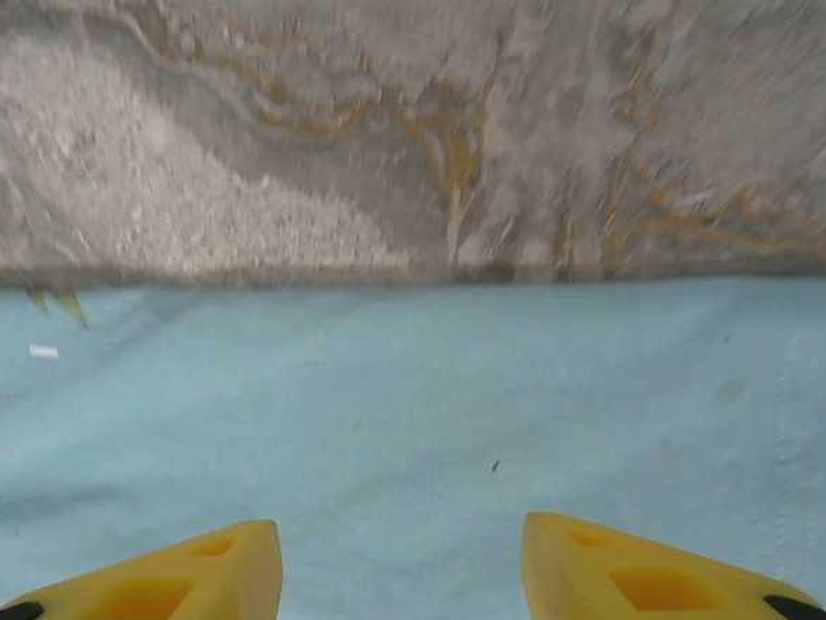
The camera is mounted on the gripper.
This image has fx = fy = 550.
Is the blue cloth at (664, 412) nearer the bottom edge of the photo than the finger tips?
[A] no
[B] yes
A
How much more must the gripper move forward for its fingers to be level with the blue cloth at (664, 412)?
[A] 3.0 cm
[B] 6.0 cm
B
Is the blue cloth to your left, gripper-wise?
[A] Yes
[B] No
B
